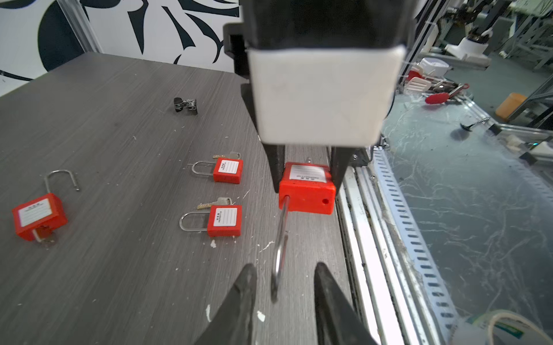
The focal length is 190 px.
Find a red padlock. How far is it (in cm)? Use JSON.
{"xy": [307, 198], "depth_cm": 13.2}
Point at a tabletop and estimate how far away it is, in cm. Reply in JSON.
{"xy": [119, 149], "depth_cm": 36.0}
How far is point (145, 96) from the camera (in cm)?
48.0
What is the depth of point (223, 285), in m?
0.24
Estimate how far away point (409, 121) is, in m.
0.55
